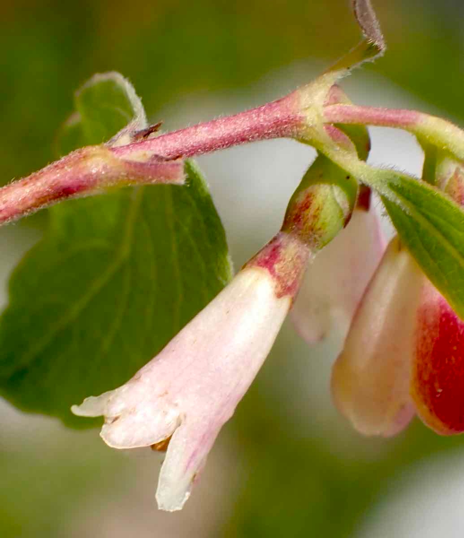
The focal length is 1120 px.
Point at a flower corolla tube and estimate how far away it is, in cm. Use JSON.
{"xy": [203, 370], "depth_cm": 4.5}
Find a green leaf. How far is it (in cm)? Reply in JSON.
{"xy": [101, 112], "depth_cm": 5.7}
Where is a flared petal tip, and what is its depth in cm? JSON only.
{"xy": [93, 405], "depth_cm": 4.6}
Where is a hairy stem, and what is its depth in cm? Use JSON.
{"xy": [223, 132], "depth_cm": 4.4}
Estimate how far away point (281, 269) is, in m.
0.047
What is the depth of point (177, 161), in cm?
4.3
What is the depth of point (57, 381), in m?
0.062
